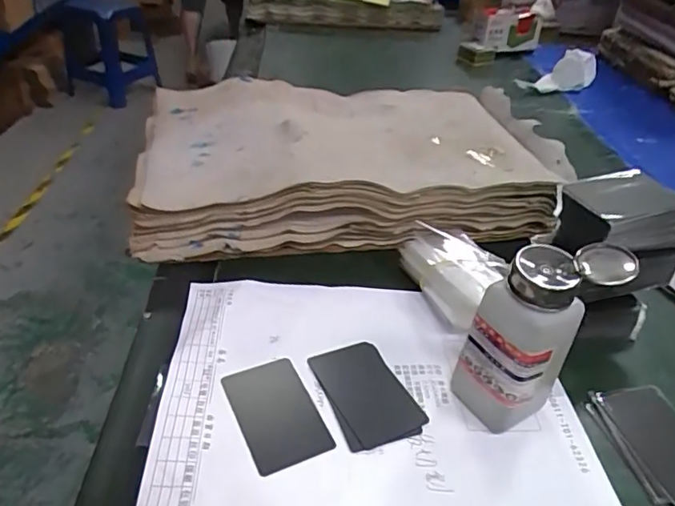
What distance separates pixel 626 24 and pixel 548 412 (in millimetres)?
1179

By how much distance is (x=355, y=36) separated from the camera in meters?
1.413

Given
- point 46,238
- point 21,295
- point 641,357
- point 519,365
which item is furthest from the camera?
point 46,238

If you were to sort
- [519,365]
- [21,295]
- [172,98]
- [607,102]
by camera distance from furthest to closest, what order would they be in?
1. [21,295]
2. [607,102]
3. [172,98]
4. [519,365]

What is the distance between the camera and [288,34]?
114.1 centimetres

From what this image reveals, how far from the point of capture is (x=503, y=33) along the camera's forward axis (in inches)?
50.25

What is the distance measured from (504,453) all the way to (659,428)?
0.124 metres

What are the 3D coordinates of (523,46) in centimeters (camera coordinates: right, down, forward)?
(44.7, -49.8, 130.0)

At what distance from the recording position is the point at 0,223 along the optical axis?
189.4 cm

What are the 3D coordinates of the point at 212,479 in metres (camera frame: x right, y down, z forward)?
(-0.077, 0.141, 0.335)

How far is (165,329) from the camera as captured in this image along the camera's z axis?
0.459 m

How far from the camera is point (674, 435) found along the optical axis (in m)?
0.390

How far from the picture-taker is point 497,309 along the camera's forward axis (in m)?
0.344

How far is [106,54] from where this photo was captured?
100.64 inches

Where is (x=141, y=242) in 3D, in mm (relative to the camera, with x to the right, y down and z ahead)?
(-177, -9, 487)

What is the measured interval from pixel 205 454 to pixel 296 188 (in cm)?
23.6

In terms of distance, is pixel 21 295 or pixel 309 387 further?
pixel 21 295

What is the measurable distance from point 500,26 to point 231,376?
1.120 meters

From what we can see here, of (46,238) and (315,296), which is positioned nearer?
(315,296)

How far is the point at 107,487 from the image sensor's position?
13.81 inches

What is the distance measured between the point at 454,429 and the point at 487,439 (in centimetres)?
2.3

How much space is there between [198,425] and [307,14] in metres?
1.021

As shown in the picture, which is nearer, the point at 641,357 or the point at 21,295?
the point at 641,357
